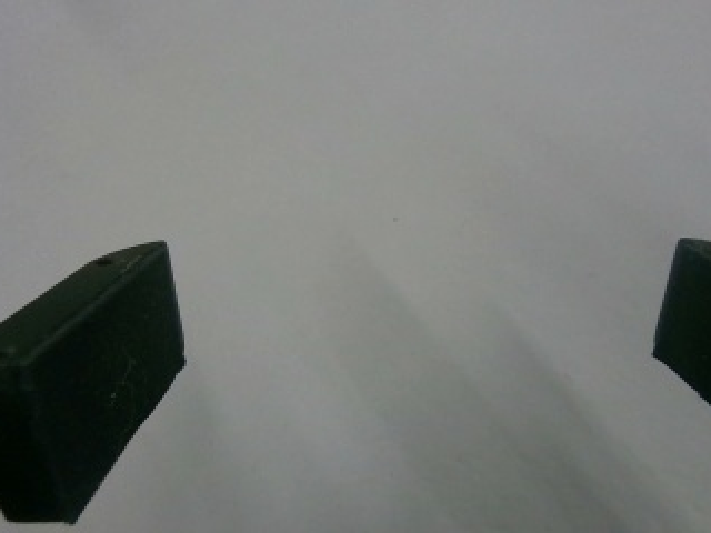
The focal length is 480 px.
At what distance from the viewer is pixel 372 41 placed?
0.20 m

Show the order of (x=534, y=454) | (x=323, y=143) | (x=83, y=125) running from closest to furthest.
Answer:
(x=534, y=454), (x=323, y=143), (x=83, y=125)

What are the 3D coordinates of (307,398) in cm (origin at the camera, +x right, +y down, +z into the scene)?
(-1.3, 3.8, 14.0)

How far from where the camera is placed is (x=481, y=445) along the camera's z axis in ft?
0.42

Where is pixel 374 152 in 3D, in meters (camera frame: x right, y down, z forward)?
(0.007, -0.042, 0.177)

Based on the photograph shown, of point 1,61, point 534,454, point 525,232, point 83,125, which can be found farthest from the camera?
point 1,61

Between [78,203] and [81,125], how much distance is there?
0.04 meters

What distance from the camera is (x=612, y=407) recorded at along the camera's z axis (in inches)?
4.96

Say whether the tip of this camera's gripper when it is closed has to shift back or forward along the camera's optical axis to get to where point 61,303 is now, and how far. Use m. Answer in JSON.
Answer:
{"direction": "back", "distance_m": 0.042}

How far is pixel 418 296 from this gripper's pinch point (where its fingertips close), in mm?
38

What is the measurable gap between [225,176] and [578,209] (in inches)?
4.93

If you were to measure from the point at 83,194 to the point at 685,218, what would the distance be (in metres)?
0.21

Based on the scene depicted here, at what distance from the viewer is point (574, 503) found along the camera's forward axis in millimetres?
118

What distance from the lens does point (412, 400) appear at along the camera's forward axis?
135mm

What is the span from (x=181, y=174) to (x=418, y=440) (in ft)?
0.42

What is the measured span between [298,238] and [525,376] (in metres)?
0.08

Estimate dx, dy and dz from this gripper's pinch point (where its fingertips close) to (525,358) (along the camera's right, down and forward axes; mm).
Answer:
(33, 20, 24)

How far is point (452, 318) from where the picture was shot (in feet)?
0.47

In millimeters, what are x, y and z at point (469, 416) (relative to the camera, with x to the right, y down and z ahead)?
(32, 41, 131)

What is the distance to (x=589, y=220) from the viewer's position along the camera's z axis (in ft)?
0.50

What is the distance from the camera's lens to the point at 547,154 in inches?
6.55

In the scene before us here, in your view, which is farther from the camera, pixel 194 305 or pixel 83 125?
pixel 83 125

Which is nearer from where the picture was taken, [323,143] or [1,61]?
[323,143]

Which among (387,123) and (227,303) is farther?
(387,123)

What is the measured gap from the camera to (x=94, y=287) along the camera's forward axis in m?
0.07

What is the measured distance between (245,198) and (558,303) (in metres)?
0.11

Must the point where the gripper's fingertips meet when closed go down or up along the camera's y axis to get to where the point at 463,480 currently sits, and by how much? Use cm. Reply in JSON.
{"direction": "down", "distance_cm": 4.9}
